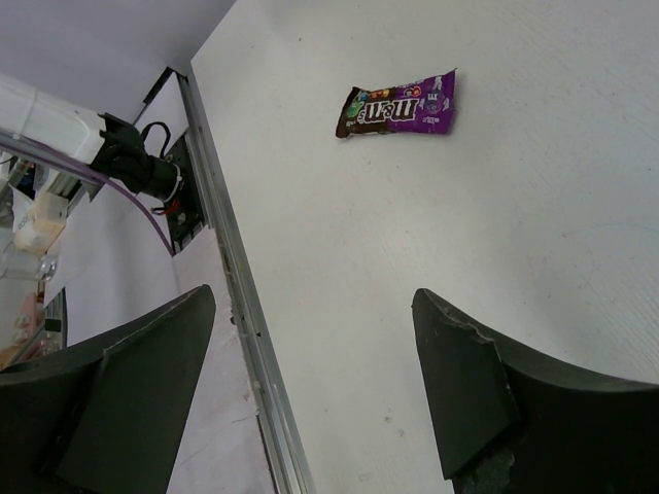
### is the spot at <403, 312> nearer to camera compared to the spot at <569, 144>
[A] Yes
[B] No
[B]

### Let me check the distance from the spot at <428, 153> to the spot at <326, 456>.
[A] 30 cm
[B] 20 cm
[A]

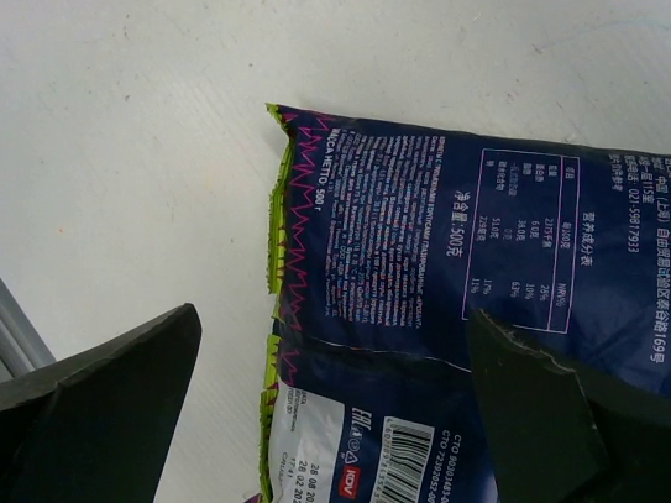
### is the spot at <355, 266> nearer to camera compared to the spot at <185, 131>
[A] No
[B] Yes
[B]

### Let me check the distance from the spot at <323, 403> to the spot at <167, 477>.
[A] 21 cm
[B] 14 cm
[B]

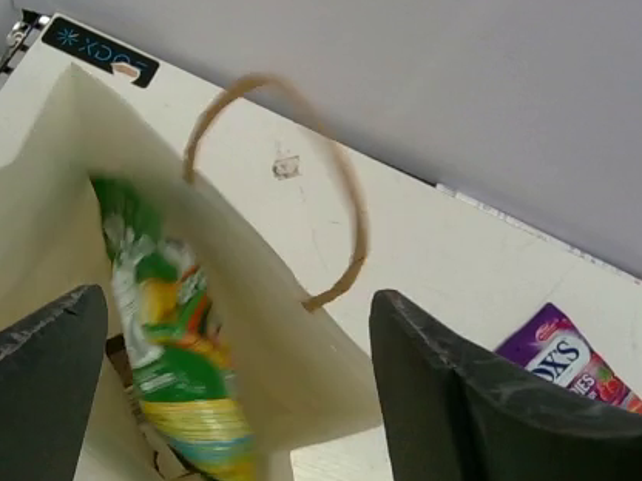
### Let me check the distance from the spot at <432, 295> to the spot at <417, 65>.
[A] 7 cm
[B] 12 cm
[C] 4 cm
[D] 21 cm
[D]

